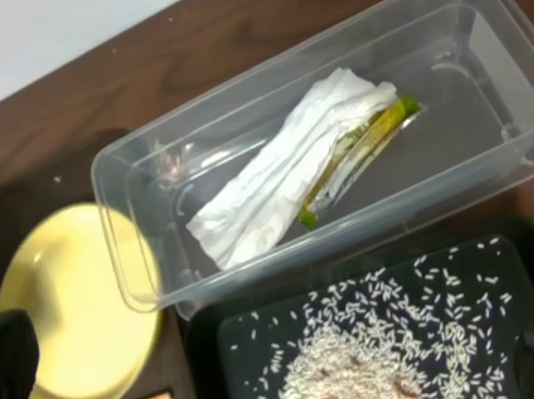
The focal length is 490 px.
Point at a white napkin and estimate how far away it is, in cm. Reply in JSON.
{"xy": [238, 224], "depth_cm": 41.0}
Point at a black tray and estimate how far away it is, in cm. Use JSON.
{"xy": [515, 259], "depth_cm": 35.8}
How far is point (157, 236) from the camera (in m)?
0.413
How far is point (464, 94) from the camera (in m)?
0.398
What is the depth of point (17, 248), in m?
0.496
